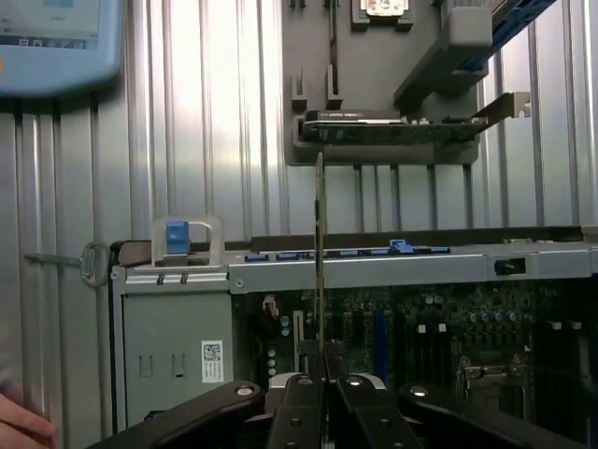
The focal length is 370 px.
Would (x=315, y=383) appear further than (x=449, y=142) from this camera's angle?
No

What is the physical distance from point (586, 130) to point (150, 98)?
475 millimetres

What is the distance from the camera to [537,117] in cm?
39.9

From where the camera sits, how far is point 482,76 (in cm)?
35.7

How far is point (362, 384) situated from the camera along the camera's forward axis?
105mm

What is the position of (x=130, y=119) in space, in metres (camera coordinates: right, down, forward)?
(-0.178, -0.117, 0.389)

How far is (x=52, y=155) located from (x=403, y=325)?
407mm

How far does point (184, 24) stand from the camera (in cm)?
39.2

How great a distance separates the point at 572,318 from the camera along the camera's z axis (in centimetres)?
37.1

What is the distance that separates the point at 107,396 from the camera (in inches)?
15.03

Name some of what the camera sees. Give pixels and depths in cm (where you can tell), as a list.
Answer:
- pendant (56, 47): 35.2 cm
- ram (320, 243)

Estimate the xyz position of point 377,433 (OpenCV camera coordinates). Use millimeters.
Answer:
(17, 43, 77)

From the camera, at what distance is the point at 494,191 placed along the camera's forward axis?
1.299ft

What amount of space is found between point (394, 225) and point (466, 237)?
0.073 meters

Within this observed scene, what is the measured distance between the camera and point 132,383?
0.222m

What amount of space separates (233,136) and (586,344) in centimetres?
42.2

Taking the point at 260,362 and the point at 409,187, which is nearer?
the point at 260,362

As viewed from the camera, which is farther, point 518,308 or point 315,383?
point 518,308
